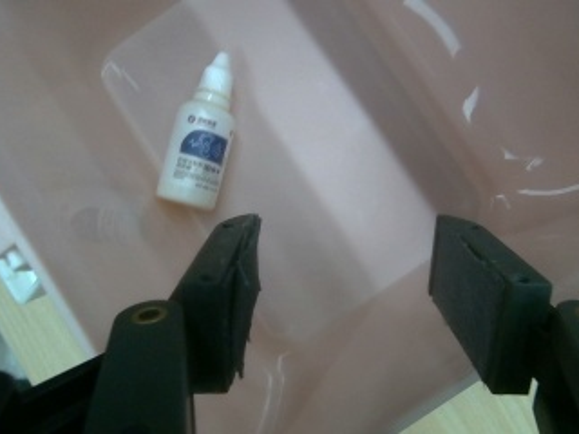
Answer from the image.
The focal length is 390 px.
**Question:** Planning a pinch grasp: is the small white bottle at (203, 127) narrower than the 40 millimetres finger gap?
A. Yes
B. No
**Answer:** A.

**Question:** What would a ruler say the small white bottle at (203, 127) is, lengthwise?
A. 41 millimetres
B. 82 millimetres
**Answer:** B.

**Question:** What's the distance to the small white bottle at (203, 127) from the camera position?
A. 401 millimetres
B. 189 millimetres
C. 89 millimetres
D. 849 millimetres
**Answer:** B.

